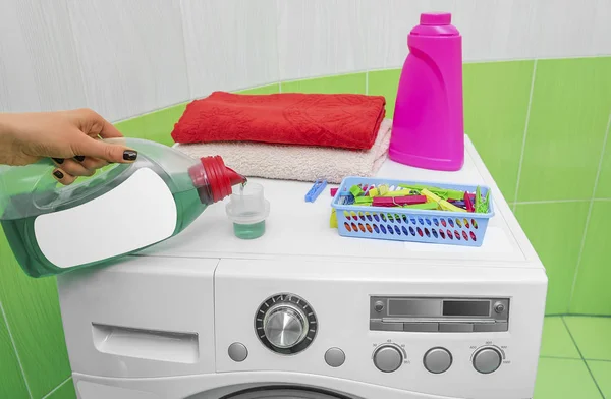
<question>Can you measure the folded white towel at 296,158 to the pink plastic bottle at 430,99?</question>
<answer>0.233m</answer>
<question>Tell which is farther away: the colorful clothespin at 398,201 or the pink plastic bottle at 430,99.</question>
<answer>the pink plastic bottle</answer>
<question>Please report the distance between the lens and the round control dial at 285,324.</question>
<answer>0.995m</answer>
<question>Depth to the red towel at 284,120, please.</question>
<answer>1.248m</answer>
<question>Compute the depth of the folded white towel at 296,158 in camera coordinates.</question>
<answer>1.232m</answer>
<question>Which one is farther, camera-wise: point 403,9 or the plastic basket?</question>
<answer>point 403,9</answer>
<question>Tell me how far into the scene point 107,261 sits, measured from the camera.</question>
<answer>1.026m</answer>
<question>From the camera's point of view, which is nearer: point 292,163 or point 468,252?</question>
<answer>point 468,252</answer>
